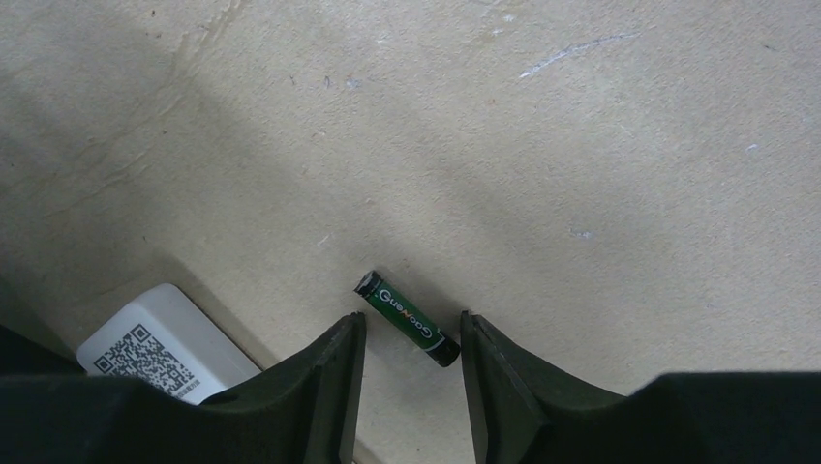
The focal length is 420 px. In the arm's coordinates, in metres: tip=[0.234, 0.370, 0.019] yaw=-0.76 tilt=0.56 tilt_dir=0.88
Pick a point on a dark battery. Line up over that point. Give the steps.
Dark battery: pixel (407, 319)
Spot straight below the gripper: (412, 312)
Error right in the picture ≈ -0.002 m
Error up in the picture ≈ -0.002 m
Picture right, in the arm's axes = (cos(yaw), sin(yaw)) = (cos(-0.76), sin(-0.76)) = (0.725, -0.689)
Picture up, in the arm's axes = (-sin(yaw), cos(yaw)) = (0.689, 0.725)
Move = error right × picture right + error up × picture up = -0.002 × (0.725, -0.689) + (-0.002) × (0.689, 0.725) = (-0.003, 0.000) m
Goal = tip + move = (0.234, 0.370) + (-0.003, 0.000) = (0.231, 0.370) m
Length of the move = √((-0.003)² + 0.000²) = 0.003 m
Lined up before the move (within 0.02 m)? 0.003 < 0.02, so yes
